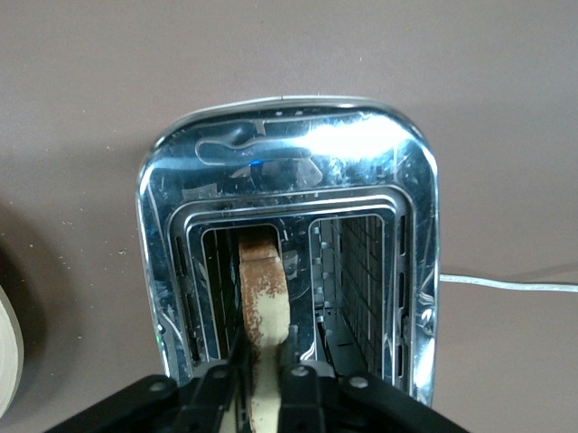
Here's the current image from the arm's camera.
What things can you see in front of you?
A toaster, a slice of bread, a cord, a pale round edge, and my gripper.
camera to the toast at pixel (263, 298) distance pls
Approximately 5.7in
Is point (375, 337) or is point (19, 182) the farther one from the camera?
Point (19, 182)
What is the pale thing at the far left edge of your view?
Part of a pale, rounded object, possibly a plate.
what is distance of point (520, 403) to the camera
Approximately 17.3in
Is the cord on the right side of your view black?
No, it's white.
